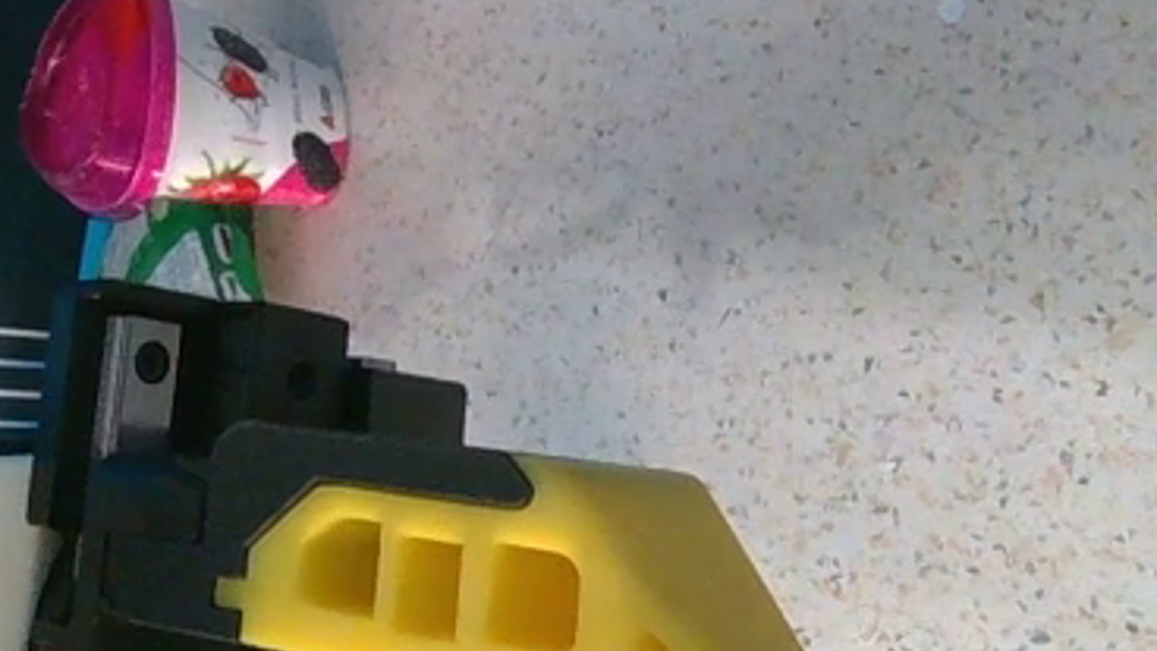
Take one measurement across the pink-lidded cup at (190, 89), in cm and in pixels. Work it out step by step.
Real size ≈ 12.7 cm
Edge pixels: (26, 89), (344, 89)
Size in the image = 344 - 26 = 318 px
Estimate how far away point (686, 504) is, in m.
0.142
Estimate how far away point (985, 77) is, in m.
0.307
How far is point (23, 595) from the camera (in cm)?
17.1
